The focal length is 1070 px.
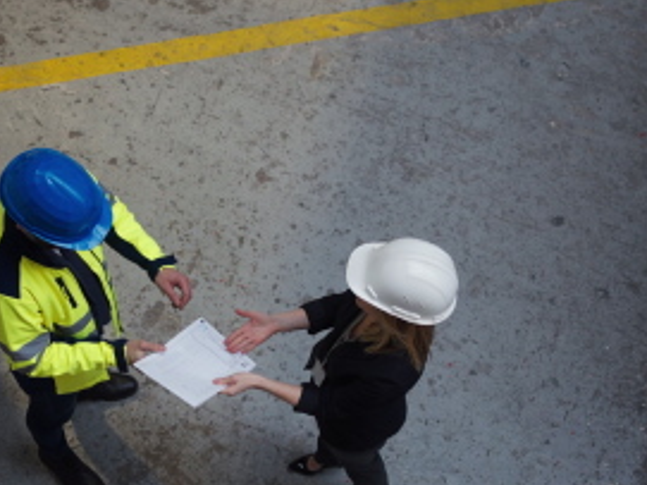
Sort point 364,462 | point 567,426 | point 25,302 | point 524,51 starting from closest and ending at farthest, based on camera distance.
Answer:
point 25,302 < point 364,462 < point 567,426 < point 524,51

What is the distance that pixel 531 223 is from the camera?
5892 mm

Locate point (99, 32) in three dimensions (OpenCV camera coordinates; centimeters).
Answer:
(-132, -124, 630)

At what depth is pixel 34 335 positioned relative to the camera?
12.1 ft

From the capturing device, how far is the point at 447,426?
5.18 metres

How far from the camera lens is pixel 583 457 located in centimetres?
517

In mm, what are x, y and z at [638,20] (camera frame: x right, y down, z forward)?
(1914, -1349, 6802)

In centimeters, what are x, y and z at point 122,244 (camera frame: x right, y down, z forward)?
(-78, 1, 412)

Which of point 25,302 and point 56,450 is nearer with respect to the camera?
point 25,302

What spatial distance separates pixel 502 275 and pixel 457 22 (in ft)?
5.92

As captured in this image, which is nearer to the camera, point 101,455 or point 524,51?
point 101,455

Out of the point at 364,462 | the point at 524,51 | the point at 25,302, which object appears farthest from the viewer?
the point at 524,51

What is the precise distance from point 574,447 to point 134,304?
2258mm

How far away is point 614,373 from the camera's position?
544cm

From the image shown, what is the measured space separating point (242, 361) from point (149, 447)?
0.96 metres

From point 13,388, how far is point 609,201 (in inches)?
131

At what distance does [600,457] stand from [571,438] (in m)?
0.16

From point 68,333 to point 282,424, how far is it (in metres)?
1.48

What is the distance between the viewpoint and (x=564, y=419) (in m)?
5.26

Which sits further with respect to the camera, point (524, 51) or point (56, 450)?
point (524, 51)

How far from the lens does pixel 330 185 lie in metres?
5.89

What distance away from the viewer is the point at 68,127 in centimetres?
588

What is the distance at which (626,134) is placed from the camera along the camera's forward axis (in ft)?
20.6
